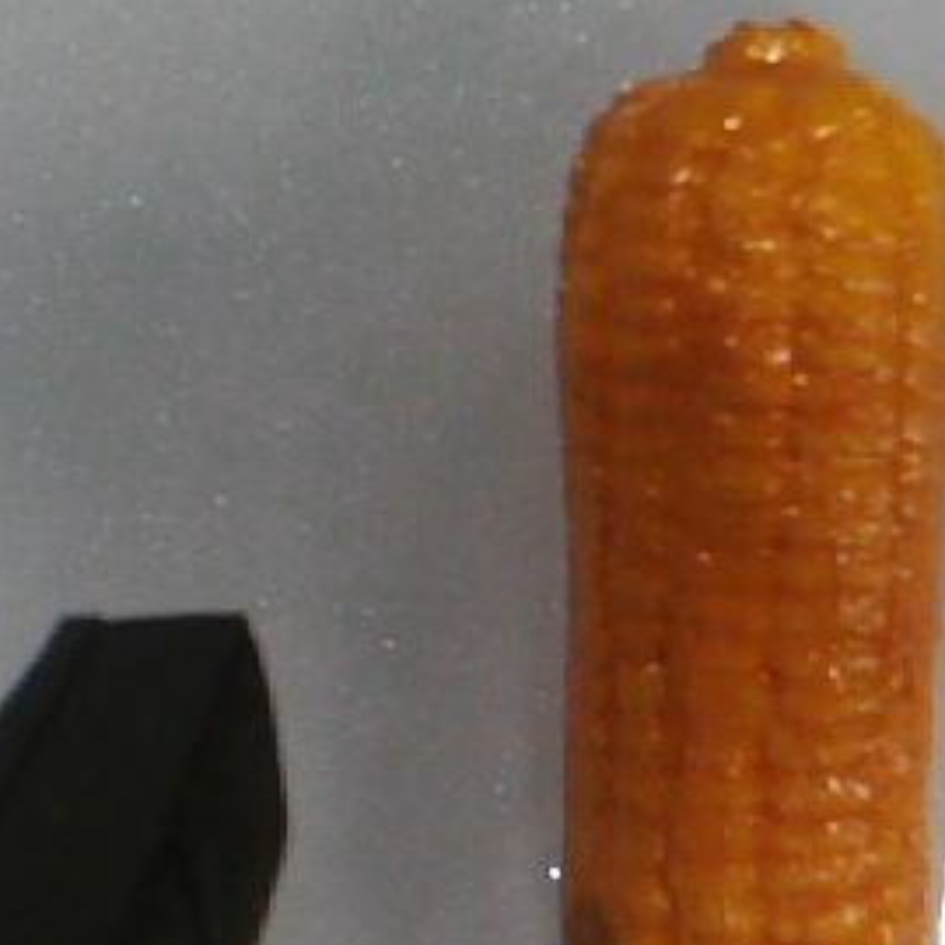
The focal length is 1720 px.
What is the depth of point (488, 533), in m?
0.218
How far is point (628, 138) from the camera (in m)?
0.181
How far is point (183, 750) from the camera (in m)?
0.097
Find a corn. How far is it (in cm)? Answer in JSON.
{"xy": [757, 253], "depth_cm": 17.2}
